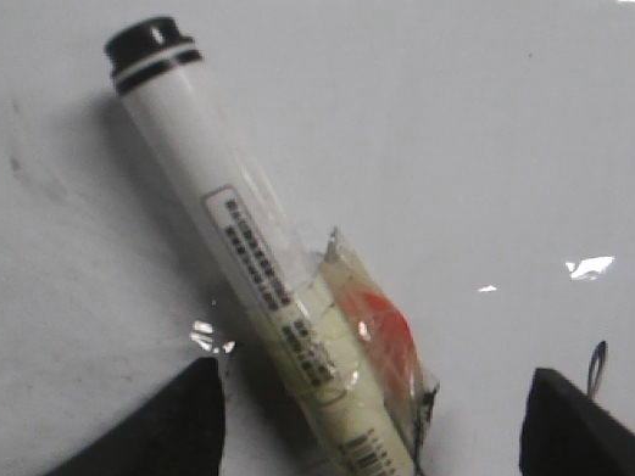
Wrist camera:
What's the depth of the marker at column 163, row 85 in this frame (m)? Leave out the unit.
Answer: 0.094
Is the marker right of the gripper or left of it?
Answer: left
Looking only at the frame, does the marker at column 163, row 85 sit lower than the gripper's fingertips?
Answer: no
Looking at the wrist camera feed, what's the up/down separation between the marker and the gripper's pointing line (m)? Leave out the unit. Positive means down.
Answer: -0.061
